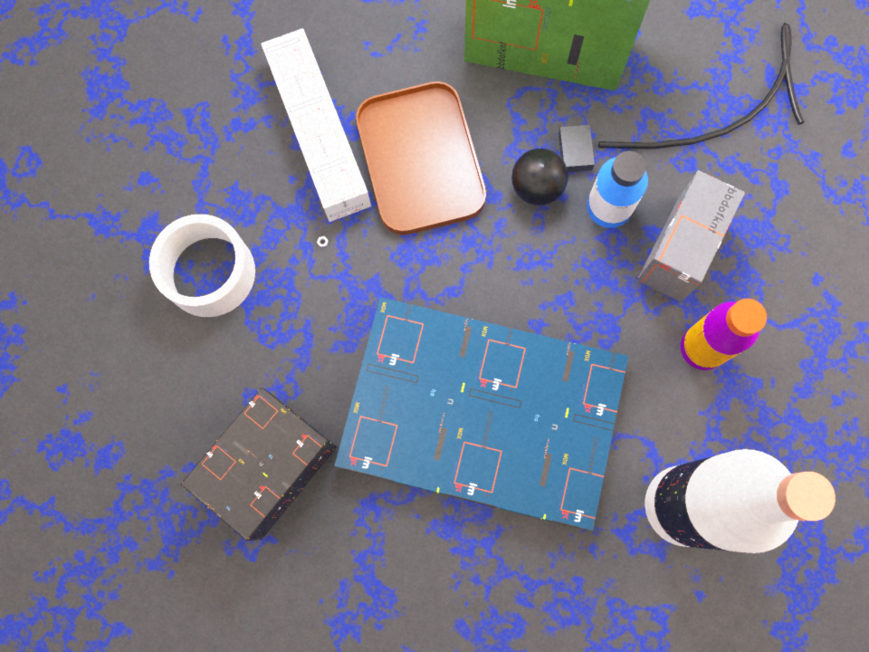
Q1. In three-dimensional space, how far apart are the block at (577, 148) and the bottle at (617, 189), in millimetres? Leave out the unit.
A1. 103

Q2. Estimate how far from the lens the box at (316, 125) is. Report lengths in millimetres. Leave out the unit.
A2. 885

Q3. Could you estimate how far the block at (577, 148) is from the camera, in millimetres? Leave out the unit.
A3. 901

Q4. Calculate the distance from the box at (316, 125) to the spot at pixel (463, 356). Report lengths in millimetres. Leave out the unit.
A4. 278

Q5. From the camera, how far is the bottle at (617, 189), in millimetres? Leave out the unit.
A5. 818

